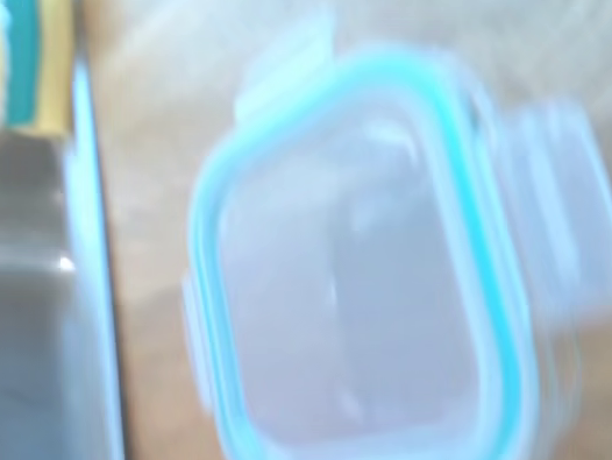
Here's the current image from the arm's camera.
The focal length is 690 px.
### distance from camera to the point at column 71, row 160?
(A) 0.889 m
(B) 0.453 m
(B)

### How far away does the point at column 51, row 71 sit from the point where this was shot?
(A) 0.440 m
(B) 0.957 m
(A)

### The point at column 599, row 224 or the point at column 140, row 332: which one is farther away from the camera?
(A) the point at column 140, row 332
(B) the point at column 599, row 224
(A)

